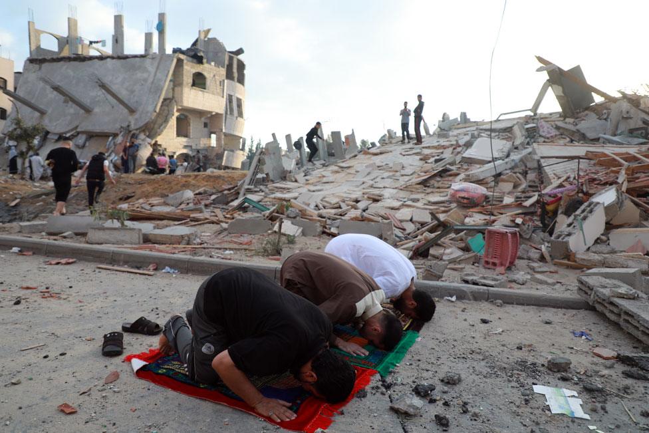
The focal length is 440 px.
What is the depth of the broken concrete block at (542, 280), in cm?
615.2
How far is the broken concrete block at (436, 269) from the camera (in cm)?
601.2
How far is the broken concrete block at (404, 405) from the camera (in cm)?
288.9
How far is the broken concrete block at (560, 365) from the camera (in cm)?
351.2
